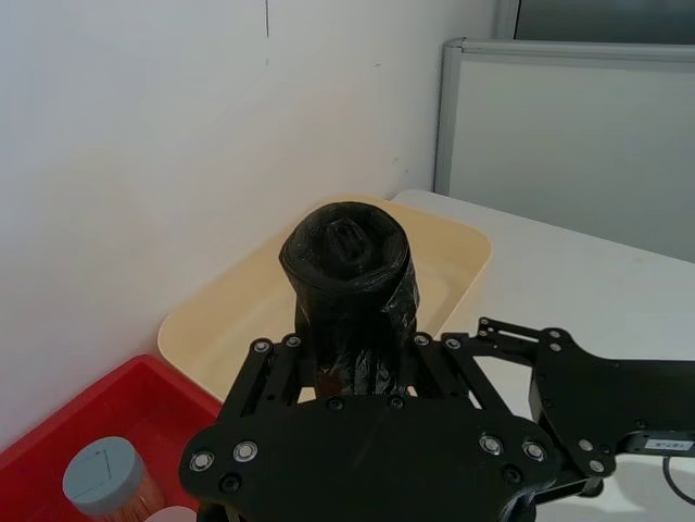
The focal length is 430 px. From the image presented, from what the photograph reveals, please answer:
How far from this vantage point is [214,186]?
1.476 ft

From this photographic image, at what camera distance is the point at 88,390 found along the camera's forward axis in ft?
1.276

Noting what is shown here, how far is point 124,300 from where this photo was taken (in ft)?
1.321

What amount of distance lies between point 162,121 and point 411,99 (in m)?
0.474

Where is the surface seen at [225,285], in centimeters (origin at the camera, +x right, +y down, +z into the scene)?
(-14.3, 2.3, 49.8)

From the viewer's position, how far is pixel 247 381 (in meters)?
0.138

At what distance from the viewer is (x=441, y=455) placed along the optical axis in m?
0.097

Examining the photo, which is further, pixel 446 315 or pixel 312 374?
pixel 446 315

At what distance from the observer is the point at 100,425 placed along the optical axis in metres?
0.396

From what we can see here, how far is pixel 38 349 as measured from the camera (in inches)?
13.83

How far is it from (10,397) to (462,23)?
0.873 meters

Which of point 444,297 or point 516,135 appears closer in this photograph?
point 444,297

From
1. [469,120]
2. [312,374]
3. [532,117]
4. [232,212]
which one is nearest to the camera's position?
[312,374]

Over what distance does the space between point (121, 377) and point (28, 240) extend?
0.149 meters

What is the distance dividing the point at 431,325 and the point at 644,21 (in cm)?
73.1

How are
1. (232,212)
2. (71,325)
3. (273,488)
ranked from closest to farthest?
(273,488)
(71,325)
(232,212)

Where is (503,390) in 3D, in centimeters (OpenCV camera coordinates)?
(16.1, 13.0, 44.3)

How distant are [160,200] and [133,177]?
1.36 inches

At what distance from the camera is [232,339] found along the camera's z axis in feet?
1.690

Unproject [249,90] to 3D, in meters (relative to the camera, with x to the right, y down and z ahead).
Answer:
(-0.104, -0.183, 0.447)

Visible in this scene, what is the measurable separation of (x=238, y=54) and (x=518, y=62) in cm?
50.3

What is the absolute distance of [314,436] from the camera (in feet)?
0.337

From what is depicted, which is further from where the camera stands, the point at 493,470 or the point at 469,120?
the point at 469,120
